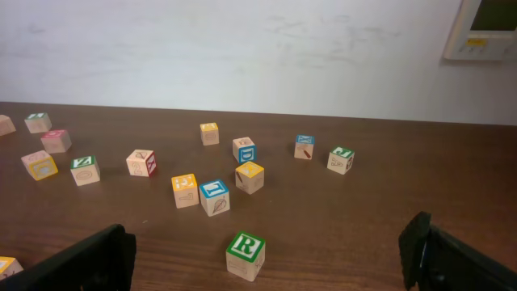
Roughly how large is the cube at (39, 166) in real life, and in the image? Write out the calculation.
Actual size ≈ 4.0 cm
Endpoints: (34, 153), (44, 177)
Size in the image = sqrt((44 - 34)^2 + (177 - 153)^2) = 26 px
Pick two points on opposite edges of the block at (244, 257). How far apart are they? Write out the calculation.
Actual size ≈ 4.1 cm
Endpoints: (237, 274), (254, 236)
Size in the image = sqrt((254 - 237)^2 + (274 - 236)^2) = 42 px
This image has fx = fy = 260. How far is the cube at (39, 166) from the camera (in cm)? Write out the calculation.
Depth = focal length * actual size / size in the image = 260 * 4.0 / 26 = 40.0 cm
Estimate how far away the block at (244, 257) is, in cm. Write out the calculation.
Depth = focal length * actual size / size in the image = 260 * 4.1 / 42 = 25.4 cm
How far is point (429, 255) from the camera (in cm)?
7.9
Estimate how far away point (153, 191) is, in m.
0.377
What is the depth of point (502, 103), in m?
0.580
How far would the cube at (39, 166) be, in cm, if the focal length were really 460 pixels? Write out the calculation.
Depth = focal length * actual size / size in the image = 460 * 4.0 / 26 = 70.8 cm
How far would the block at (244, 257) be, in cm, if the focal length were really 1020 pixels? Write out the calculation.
Depth = focal length * actual size / size in the image = 1020 * 4.1 / 42 = 99.6 cm
